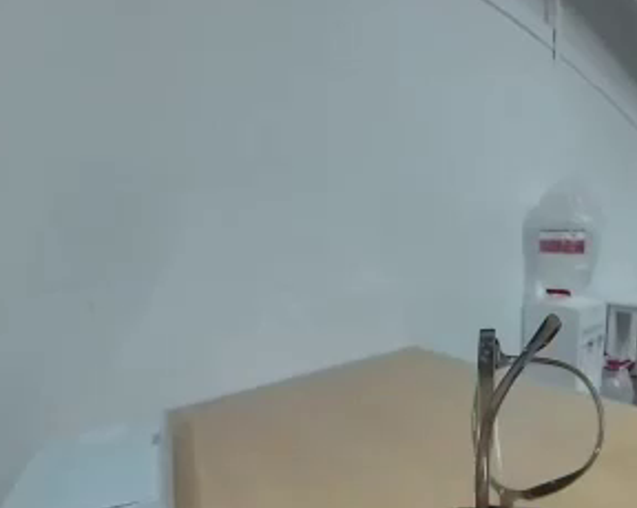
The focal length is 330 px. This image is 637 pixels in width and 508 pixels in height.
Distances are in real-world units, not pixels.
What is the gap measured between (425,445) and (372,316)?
53.8 cm

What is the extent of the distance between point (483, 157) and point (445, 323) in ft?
2.107

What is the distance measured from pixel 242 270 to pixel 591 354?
133.6 centimetres

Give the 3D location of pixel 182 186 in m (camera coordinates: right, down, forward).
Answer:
(-0.303, -0.151, 0.808)

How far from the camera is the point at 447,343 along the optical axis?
1.065 meters

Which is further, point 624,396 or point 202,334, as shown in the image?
point 624,396

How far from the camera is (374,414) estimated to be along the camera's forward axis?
581 mm

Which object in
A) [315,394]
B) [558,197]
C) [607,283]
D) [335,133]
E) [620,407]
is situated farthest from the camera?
[607,283]

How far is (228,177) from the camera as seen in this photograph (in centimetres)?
84.5

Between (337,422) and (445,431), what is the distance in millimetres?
206

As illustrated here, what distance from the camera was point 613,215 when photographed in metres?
1.611

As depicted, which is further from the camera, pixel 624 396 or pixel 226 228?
pixel 624 396

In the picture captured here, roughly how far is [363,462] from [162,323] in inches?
21.54

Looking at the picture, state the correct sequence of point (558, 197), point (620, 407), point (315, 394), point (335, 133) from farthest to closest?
point (558, 197)
point (335, 133)
point (315, 394)
point (620, 407)

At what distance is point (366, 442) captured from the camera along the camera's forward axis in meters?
0.484

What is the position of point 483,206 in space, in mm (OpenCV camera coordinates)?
(581, -199, 1144)

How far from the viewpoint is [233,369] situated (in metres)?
0.819

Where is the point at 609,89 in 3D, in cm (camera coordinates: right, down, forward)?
(173.0, -125.2, 161.4)

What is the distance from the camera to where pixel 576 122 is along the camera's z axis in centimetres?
142.4

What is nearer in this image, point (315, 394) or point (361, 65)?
point (315, 394)

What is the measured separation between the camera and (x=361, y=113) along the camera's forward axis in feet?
3.197

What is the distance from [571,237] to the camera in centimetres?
104.9
